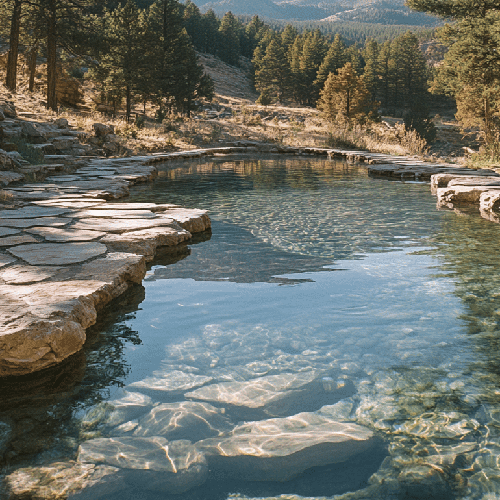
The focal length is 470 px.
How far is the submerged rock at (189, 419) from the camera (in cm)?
186.6
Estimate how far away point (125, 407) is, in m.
1.943
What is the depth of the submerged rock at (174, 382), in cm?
213.7
